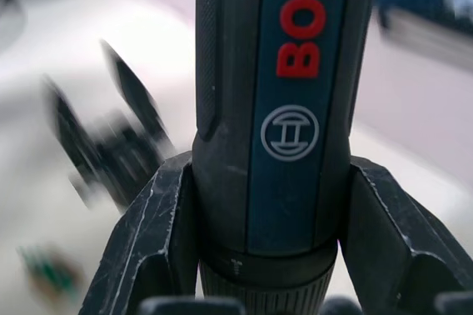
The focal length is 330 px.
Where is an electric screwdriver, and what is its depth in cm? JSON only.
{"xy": [283, 8], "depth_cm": 5.7}
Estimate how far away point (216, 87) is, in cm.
6.3
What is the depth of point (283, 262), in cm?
7.4
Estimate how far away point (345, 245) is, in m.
0.081
